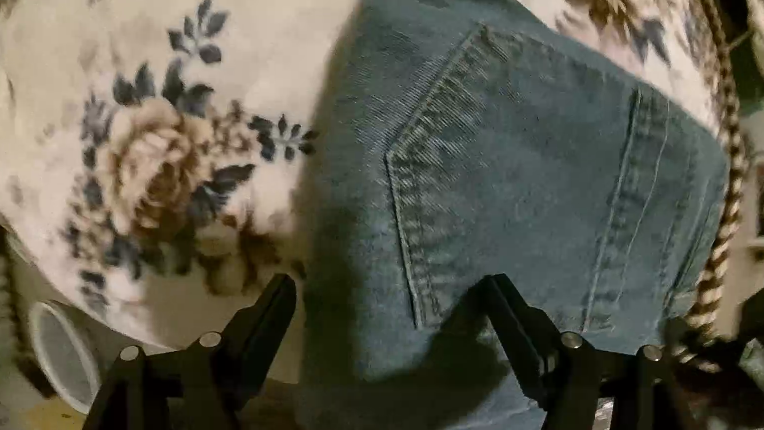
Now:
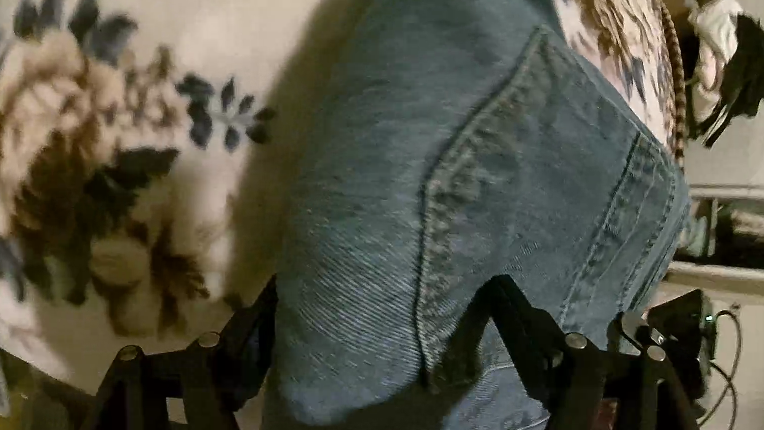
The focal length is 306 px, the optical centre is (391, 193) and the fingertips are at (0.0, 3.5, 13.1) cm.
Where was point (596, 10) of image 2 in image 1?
out of view
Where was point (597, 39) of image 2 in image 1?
[588, 12]
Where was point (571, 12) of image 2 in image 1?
out of view
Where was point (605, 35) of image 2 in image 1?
[600, 6]
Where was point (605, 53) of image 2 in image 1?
[602, 23]
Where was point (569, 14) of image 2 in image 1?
out of view
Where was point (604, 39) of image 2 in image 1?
[599, 9]
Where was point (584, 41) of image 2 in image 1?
[572, 18]
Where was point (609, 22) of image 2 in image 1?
out of view
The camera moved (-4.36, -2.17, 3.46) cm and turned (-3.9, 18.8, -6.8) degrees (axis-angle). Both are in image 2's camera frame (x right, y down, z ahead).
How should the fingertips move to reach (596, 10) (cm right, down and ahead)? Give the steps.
Match in image 1: out of view, so can't triangulate
Estimated depth ≈ 17.1 cm
Right of the camera ≈ 16.7 cm
Down from the camera ≈ -14.9 cm
Offset = (right, down, depth) - fingertips = (16.7, -14.9, 17.1) - (0.0, 3.5, 13.1) = (16.7, -18.4, 4.0) cm
If I closed now, would that point be between the fingertips? no
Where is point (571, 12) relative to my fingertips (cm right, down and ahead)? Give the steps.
Match in image 1: out of view, so can't triangulate
Estimated depth ≈ 15.2 cm
Right of the camera ≈ 12.1 cm
Down from the camera ≈ -12.2 cm
Offset = (right, down, depth) - fingertips = (12.1, -12.2, 15.2) - (0.0, 3.5, 13.1) = (12.1, -15.7, 2.1) cm
If I closed now, would that point be between the fingertips? no
